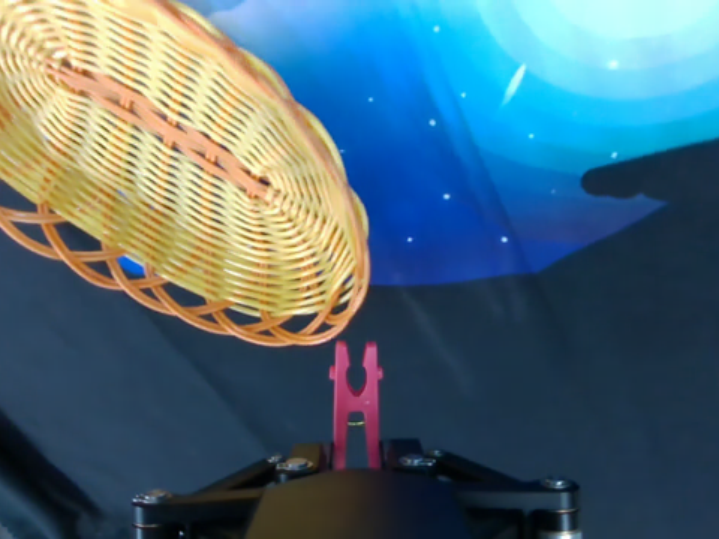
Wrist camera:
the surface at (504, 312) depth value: 32.1 centimeters
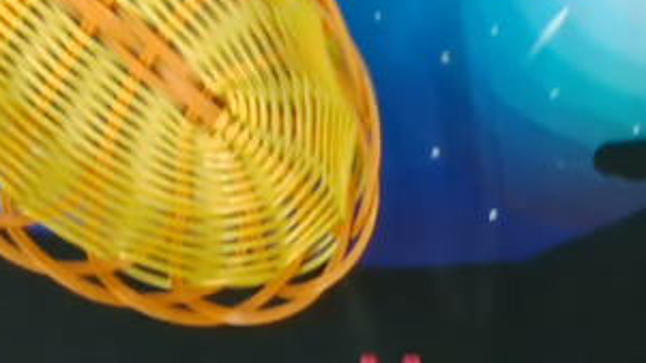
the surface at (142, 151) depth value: 33.1 centimeters
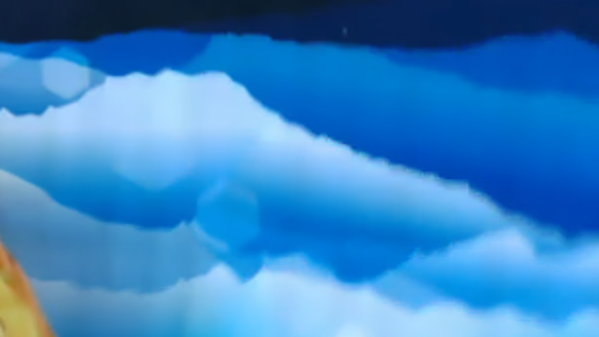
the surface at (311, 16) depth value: 33.6 centimeters
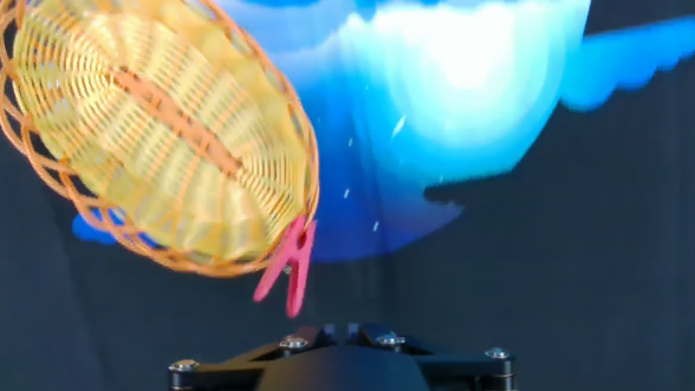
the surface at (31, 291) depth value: 37.1 centimeters
